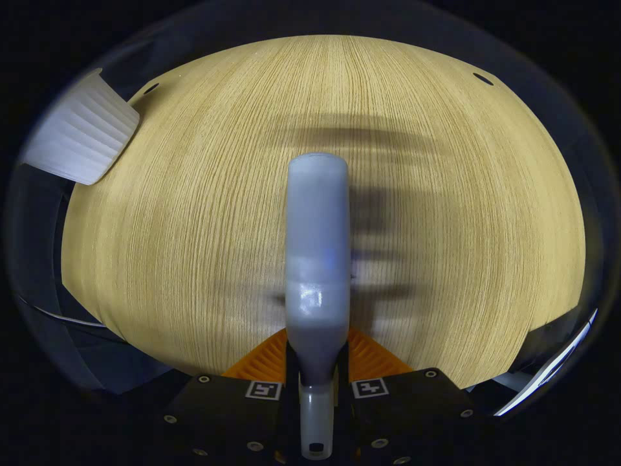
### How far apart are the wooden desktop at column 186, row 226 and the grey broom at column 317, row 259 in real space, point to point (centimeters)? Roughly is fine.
My estimate is 14 centimeters.

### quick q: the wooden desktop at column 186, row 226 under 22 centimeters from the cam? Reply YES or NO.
YES.

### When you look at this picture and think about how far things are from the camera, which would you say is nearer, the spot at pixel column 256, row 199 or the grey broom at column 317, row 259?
It looks like the grey broom at column 317, row 259 is nearer.

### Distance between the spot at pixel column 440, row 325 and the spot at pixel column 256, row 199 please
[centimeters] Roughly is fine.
Straight line: 19 centimeters.

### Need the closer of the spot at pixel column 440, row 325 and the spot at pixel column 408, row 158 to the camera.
The nearer one is the spot at pixel column 440, row 325.

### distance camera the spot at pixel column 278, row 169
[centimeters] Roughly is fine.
16 centimeters or so.

